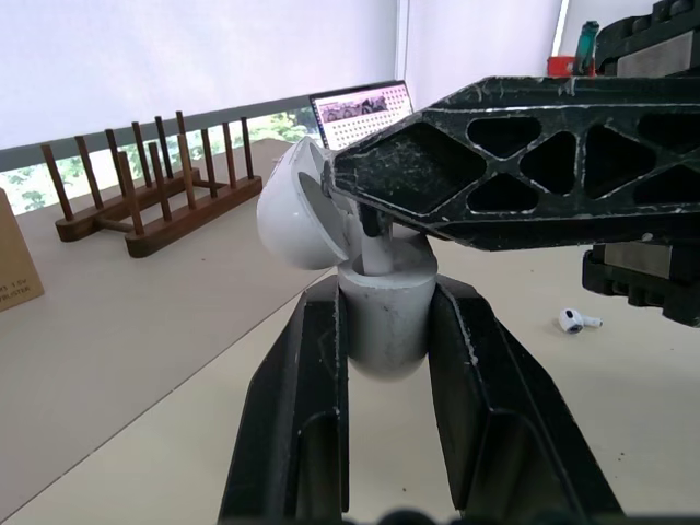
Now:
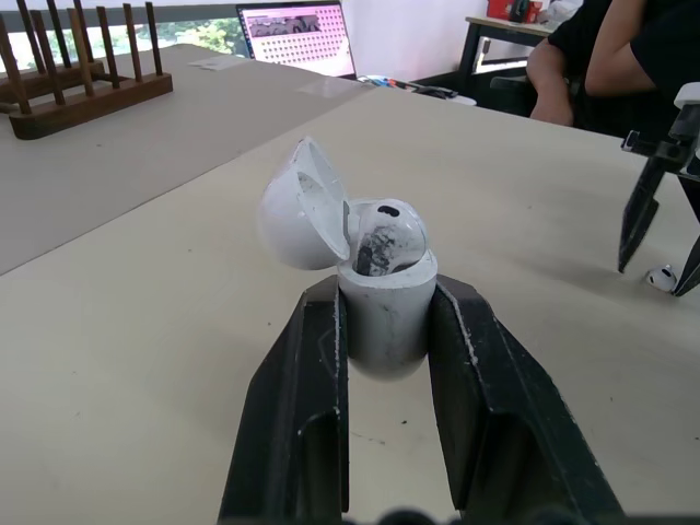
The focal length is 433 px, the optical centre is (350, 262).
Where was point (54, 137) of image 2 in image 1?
[162, 252]
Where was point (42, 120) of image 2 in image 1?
[152, 239]
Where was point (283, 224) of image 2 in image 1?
moved
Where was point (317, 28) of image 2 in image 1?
[384, 108]
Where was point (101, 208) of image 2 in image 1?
[211, 335]
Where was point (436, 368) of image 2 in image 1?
on the gripper
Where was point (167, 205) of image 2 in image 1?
[274, 328]
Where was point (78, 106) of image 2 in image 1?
[182, 220]
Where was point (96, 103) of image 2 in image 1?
[198, 215]
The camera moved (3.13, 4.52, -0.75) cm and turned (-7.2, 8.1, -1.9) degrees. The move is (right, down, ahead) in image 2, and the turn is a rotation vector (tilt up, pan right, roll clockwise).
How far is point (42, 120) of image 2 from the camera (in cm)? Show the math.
In image 1: (152, 239)
Lens distortion: small
With the camera's turn undone = (152, 239) rotated by (7.2, -8.1, 1.9) degrees = (70, 171)
Shift in y = 171 − 120 = 51 px
Pixels from centre = 171 − 262 = -91 px
Depth = (focal length × move down − pixels from centre × move ahead) ÷ shift = (433 × 4.52 − (-91) × (-0.75)) ÷ 51 = (1957.16 − 68.25) ÷ 51 = 1888.91 ÷ 51 = 37.0 cm
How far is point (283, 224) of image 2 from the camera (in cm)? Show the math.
In image 1: it moved, so can't triangulate
Depth ≈ 8.0 cm
